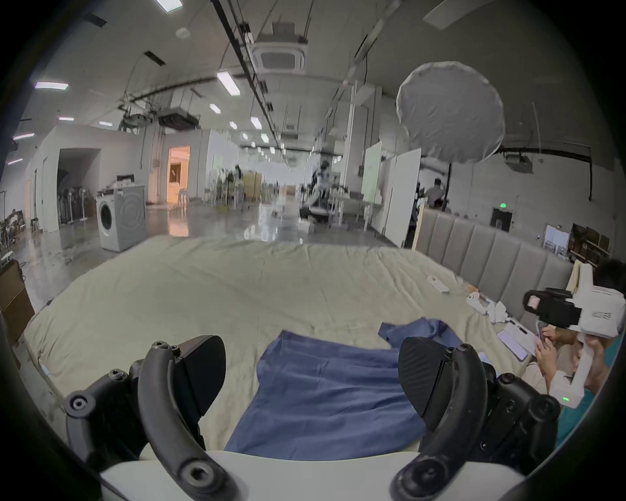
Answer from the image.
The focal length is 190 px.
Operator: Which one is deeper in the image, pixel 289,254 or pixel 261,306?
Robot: pixel 289,254
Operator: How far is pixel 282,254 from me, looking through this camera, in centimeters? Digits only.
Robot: 67.0
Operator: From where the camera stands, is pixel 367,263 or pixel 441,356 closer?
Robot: pixel 441,356
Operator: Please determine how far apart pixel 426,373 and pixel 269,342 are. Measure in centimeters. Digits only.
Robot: 32.5
